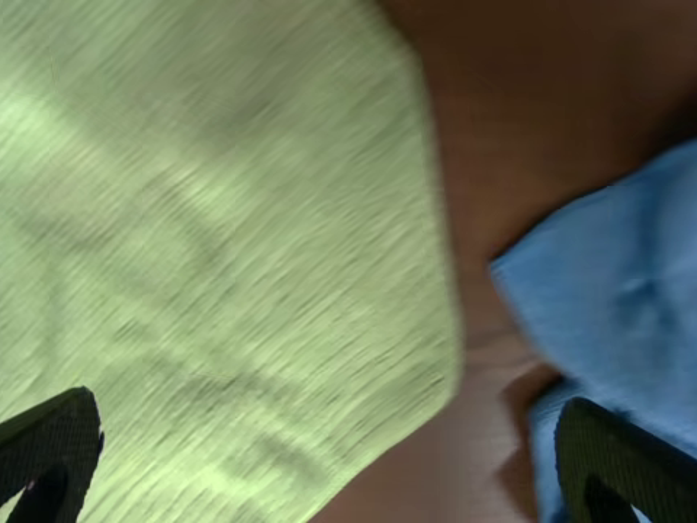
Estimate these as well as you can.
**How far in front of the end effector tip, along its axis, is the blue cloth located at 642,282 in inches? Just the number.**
5.9

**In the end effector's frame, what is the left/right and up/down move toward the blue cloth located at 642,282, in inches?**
6.6 to the right / 1.7 down

